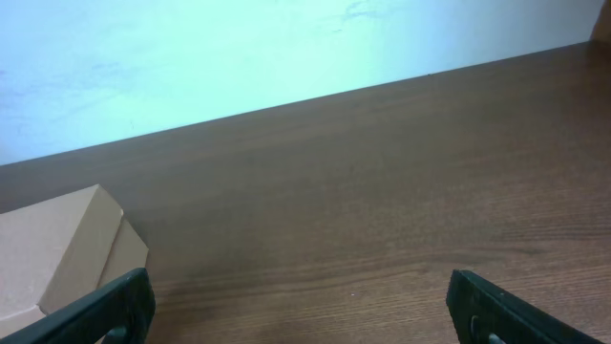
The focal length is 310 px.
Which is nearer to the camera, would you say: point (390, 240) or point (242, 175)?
point (390, 240)
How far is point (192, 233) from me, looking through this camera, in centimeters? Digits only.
36.8
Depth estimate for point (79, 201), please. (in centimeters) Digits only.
28.1
